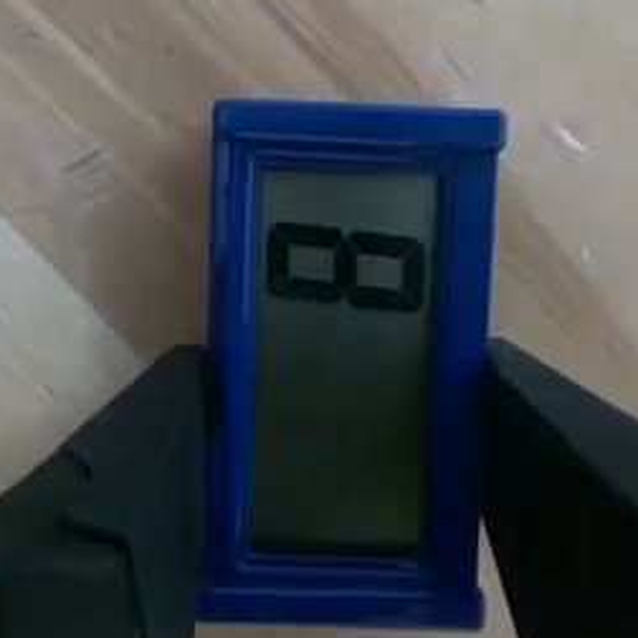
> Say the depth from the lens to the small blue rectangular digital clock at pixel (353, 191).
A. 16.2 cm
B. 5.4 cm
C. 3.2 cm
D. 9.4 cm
D
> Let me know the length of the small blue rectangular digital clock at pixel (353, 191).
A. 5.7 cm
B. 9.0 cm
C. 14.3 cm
A
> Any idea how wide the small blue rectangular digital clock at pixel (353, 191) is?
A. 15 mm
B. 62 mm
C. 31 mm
C
